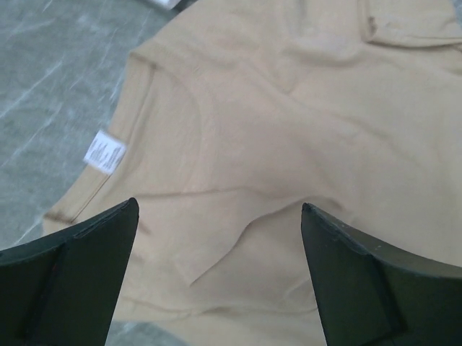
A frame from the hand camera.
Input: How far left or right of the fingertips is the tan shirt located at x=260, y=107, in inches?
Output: right by 1.2 inches
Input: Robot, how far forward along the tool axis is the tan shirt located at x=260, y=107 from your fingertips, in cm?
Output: approximately 12.4 centimetres
